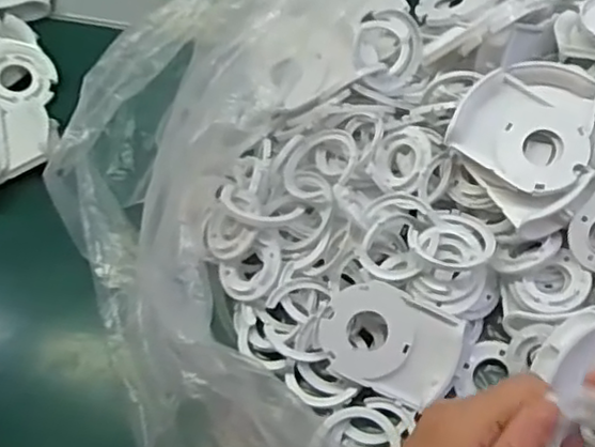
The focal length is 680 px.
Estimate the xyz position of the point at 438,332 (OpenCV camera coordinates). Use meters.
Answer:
(0.082, 0.062, 0.377)

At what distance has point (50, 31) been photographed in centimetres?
64.0

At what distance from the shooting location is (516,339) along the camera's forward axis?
36.9 cm

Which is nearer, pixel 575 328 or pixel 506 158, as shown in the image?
pixel 575 328

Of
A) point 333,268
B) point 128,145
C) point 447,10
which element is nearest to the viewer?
point 333,268

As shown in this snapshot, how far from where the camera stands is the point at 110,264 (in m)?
0.451

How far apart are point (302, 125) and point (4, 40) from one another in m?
0.266

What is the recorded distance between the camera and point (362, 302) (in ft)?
1.262

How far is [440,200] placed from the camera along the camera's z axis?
16.00 inches

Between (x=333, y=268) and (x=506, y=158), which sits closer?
(x=506, y=158)

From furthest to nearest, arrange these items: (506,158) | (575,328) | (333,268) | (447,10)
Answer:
1. (447,10)
2. (333,268)
3. (506,158)
4. (575,328)

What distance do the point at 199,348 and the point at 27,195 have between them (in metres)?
0.229

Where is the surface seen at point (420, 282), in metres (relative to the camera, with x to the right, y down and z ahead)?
(0.073, 0.034, 0.385)

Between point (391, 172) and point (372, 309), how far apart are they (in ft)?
0.311

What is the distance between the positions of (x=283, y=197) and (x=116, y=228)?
0.339ft

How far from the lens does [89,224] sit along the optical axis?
45.6 cm

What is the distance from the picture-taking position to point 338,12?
17.38 inches

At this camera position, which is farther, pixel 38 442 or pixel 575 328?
pixel 38 442

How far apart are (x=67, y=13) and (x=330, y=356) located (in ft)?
1.389

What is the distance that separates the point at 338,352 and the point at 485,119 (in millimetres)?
160

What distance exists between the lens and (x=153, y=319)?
0.400 metres

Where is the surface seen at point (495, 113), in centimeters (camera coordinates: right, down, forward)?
(11.8, -6.5, 38.7)

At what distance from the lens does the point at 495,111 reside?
387 mm
